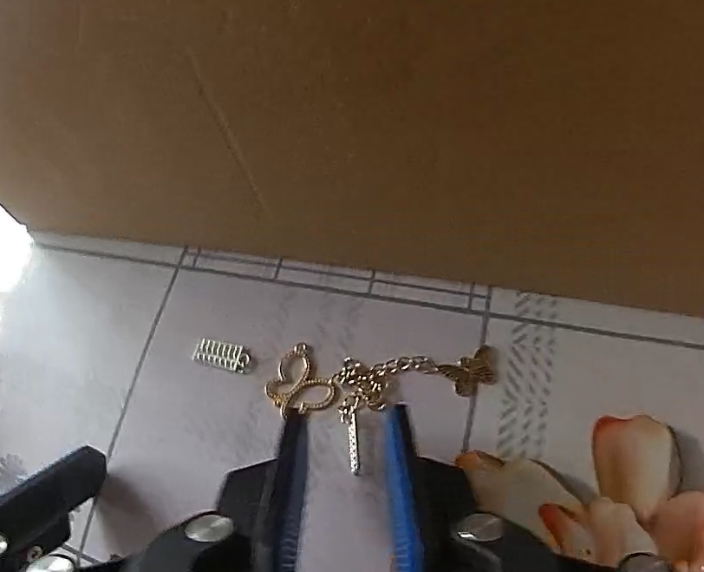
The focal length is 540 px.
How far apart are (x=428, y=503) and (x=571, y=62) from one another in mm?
81

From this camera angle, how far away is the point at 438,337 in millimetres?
158

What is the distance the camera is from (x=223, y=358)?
0.537 feet

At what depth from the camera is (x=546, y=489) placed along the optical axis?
13.1cm

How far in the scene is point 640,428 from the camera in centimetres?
13.3

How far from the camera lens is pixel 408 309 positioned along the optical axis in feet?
0.538

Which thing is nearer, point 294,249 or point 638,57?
point 638,57

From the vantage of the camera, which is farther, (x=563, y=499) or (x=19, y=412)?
(x=19, y=412)

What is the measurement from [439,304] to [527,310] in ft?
0.091

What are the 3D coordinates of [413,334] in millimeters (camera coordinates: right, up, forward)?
(18, -15, 160)

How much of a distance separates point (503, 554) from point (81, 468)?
127 millimetres

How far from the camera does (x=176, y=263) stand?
0.605 feet

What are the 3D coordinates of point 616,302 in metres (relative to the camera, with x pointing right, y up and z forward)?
(0.082, -0.005, 0.151)

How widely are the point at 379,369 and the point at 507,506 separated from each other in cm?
5.5

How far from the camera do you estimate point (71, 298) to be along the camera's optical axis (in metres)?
0.185

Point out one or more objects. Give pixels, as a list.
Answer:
- gold butterfly chain (374, 378)

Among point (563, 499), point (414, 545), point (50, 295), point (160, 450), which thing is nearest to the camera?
point (414, 545)

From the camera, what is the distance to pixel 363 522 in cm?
13.6
